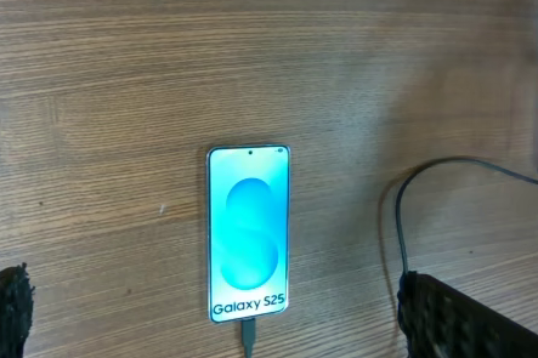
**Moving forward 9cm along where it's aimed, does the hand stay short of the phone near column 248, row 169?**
yes

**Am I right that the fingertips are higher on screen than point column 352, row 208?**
No.

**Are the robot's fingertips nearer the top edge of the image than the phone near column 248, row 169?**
No.

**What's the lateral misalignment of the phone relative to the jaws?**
I'd say 2.0cm to the right.

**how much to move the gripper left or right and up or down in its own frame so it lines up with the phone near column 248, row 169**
Move 2.0cm to the right and 7.6cm down.

